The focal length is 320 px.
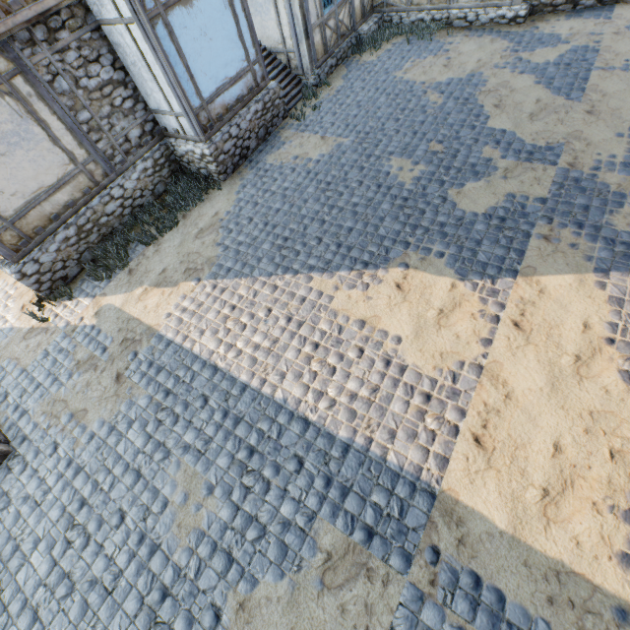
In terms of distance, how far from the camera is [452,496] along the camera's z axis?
4.08 metres

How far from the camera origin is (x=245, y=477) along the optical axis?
15.4 ft

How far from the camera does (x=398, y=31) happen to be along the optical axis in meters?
11.7

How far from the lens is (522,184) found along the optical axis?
6.60m

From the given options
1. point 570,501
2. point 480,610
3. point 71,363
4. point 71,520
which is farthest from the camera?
point 71,363

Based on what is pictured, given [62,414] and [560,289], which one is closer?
[560,289]

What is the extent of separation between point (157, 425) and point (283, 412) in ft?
7.37

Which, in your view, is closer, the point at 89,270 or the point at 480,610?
the point at 480,610

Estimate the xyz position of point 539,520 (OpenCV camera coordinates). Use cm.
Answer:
(270, 247, 379)

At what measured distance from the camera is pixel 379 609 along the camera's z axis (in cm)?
366

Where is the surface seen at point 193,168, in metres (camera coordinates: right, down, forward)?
(-3.50, -4.21, 9.08)

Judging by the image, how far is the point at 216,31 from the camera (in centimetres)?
742

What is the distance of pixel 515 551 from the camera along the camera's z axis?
369cm

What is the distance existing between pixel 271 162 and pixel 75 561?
923 cm

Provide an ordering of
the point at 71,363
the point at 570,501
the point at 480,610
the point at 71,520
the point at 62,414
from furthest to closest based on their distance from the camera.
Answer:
the point at 71,363 > the point at 62,414 > the point at 71,520 > the point at 570,501 > the point at 480,610

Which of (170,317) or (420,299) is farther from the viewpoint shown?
(170,317)

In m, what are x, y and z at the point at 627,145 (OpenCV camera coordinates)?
(6.53, -3.55, 6.58)

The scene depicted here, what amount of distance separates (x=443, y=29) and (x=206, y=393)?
46.4ft

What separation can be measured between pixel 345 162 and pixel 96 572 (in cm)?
930

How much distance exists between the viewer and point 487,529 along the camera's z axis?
12.6ft

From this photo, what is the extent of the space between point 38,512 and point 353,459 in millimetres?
5122

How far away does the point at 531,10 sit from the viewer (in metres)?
10.2

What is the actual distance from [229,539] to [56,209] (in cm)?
792
